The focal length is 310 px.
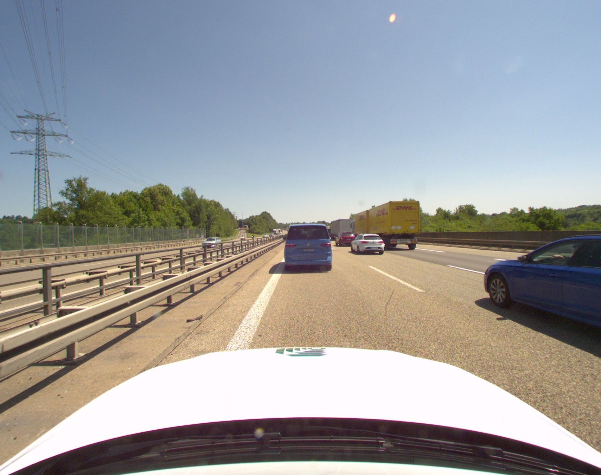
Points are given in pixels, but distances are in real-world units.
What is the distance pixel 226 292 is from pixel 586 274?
6.57m

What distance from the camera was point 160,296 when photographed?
4965 millimetres

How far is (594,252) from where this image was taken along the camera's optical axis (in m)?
4.44

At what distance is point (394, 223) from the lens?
83.6 feet

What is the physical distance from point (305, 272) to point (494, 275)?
6.68 metres

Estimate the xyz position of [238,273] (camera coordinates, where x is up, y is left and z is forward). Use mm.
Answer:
(-1250, 2198, 10814)

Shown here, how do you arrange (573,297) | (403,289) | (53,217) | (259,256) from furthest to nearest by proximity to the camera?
(53,217), (259,256), (403,289), (573,297)

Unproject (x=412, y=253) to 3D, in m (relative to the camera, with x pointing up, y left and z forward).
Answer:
(-1.08, -7.44, 20.59)

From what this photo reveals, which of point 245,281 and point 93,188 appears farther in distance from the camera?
point 93,188

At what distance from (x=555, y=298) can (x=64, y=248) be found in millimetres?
38445

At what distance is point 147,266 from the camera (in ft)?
32.5

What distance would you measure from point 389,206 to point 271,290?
19737 millimetres

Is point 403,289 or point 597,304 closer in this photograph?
point 597,304

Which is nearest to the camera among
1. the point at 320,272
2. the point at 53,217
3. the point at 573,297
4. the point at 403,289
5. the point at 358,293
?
the point at 573,297

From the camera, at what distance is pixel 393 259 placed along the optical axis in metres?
16.9

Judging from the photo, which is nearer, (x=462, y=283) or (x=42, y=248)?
(x=462, y=283)

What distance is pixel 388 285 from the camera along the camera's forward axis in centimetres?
862

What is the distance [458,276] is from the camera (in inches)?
403

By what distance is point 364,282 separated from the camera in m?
9.19

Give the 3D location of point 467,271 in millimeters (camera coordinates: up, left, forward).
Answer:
(-1256, -6250, 11590)

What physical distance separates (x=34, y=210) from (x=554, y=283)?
84282 mm

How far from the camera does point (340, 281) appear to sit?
9.42m

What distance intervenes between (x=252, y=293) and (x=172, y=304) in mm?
1989
